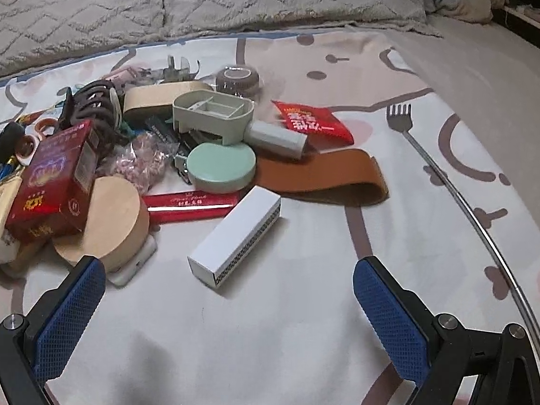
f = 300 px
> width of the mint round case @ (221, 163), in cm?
Approximately 4.8 cm
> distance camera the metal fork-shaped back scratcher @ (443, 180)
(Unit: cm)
Approximately 18.1 cm
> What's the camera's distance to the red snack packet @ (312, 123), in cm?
Approximately 23.2 cm
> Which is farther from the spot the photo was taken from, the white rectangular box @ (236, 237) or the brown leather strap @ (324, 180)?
The brown leather strap
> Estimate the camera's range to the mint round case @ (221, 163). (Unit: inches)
Approximately 8.0 in
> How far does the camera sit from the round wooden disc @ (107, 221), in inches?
Approximately 6.5 in
